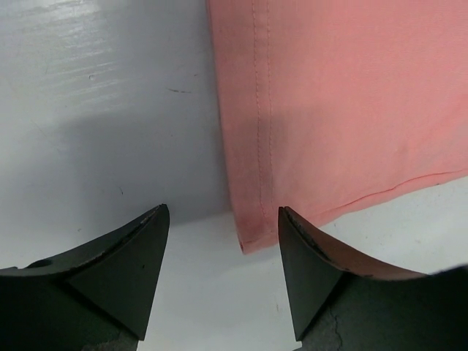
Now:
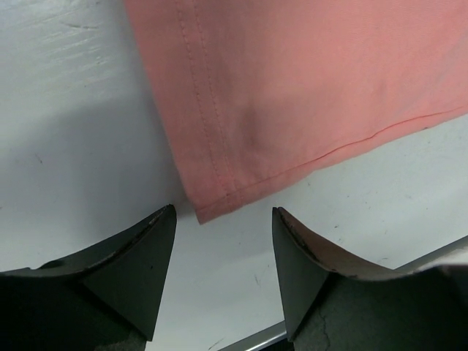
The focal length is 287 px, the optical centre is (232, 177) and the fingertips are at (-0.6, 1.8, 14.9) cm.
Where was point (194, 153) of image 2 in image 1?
[247, 193]
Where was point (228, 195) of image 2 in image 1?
[272, 232]
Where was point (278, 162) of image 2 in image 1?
[314, 205]
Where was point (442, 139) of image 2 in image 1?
[450, 194]
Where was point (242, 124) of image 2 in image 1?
[289, 173]
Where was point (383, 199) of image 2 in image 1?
[395, 242]
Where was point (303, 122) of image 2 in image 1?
[338, 174]
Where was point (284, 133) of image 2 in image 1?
[322, 182]
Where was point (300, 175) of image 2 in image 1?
[331, 218]
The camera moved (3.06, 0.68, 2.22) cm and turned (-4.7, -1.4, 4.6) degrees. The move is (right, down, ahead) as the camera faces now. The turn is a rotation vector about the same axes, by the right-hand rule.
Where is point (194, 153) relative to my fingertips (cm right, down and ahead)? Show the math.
Match in image 1: (247, 193)
Lens distortion: small
With the camera's turn undone = (247, 193) rotated by (4.7, 1.4, -4.6) degrees = (254, 168)
Parallax in x = 254 - 194 = 60 px
Pixels from centre = 254 - 232 = 22 px
Depth = (focal length * move right - pixels from centre * move ahead) / parallax = (287 * 3.06 - 22 * 2.22) / 60 = (878.22 - 48.84) / 60 = 829.38 / 60 = 13.8 cm
Right of the camera = (x - centre x) * depth / focal length = (194 - 232) * 13.8 / 287 = -1.8 cm
Down from the camera = (y - centre y) * depth / focal length = (153 - 177) * 13.8 / 287 = -1.2 cm
Offset = (right, down, depth) - fingertips = (-1.8, -1.2, 13.8) - (-0.6, 1.8, 14.9) = (-1.2, -3.0, -1.1) cm
Between the fingers? no
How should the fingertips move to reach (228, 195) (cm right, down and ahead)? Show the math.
Match in image 1: (272, 232)
Lens distortion: small
With the camera's turn undone = (272, 232) rotated by (4.7, 1.4, -4.6) degrees = (282, 204)
Parallax in x = 282 - 228 = 54 px
Pixels from centre = 282 - 232 = 50 px
Depth = (focal length * move right - pixels from centre * move ahead) / parallax = (287 * 3.06 - 50 * 2.22) / 54 = (878.22 - 111) / 54 = 767.22 / 54 = 14.2 cm
Right of the camera = (x - centre x) * depth / focal length = (228 - 232) * 14.2 / 287 = -0.2 cm
Down from the camera = (y - centre y) * depth / focal length = (195 - 177) * 14.2 / 287 = 0.9 cm
Offset = (right, down, depth) - fingertips = (-0.2, 0.9, 14.2) - (-0.6, 1.8, 14.9) = (0.4, -0.9, -0.7) cm
Between the fingers? maybe
